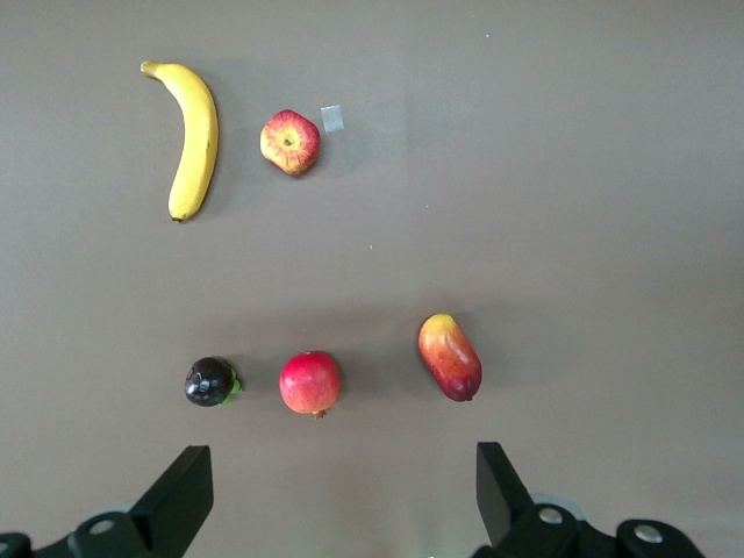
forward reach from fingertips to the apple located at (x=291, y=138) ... 365 mm
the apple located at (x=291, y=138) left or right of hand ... left
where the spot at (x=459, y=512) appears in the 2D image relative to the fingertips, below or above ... below
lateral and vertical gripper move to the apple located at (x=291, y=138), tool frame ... 86 mm to the left, then 196 mm up
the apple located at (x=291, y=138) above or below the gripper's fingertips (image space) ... above
